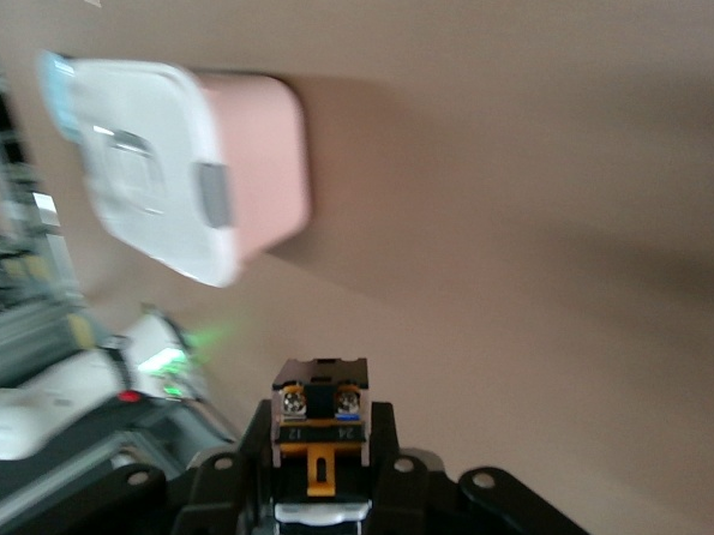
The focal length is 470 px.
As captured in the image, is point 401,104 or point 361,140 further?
point 361,140

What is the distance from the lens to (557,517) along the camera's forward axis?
9.7 cm

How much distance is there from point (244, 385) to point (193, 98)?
2.229 feet

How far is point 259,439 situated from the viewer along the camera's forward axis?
0.13 metres

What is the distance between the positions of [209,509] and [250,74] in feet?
1.94

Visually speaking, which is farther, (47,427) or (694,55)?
(47,427)

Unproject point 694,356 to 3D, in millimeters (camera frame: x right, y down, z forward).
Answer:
(268, 71, 365)

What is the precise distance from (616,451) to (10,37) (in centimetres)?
155.8

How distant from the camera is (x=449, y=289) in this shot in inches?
19.99

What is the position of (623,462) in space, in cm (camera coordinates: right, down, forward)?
(25.5, 18.6, 44.1)

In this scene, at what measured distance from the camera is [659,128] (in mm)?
325

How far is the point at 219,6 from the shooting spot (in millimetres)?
590

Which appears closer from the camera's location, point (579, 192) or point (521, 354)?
point (579, 192)

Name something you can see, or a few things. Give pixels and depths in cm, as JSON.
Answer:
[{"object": "orange switch", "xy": [319, 433], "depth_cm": 13.7}, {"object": "white lid", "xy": [154, 174], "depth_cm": 52.9}]

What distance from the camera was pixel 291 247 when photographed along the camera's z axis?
2.224 ft

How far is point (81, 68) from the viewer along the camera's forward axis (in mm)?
571

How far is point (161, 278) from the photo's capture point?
1069 mm

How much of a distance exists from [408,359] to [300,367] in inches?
17.69
